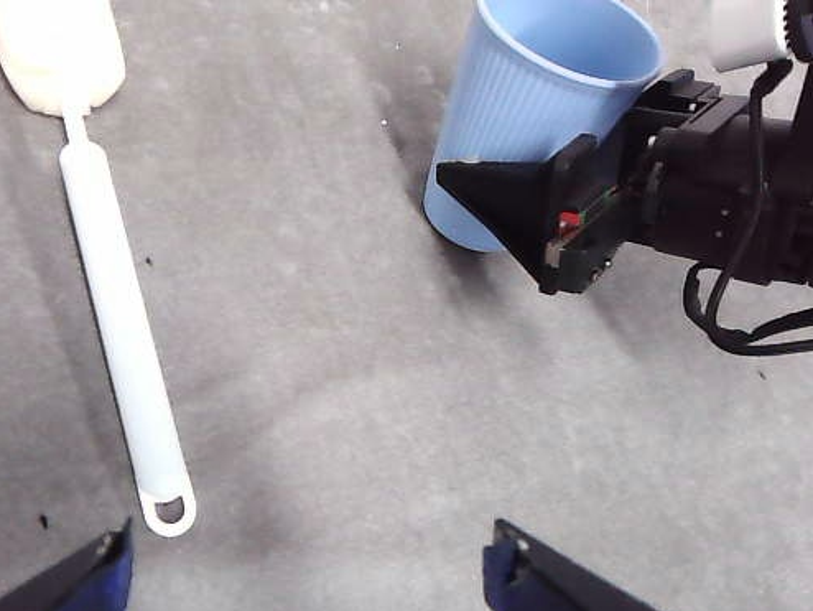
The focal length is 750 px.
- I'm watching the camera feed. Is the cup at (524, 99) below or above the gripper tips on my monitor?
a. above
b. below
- a.
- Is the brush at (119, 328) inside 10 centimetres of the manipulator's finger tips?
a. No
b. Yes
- a.
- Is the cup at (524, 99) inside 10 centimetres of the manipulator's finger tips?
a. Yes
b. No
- b.
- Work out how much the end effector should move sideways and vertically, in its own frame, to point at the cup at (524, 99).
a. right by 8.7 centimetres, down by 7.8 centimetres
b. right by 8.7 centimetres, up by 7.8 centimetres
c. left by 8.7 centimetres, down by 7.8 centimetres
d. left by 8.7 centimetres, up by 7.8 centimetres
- b.
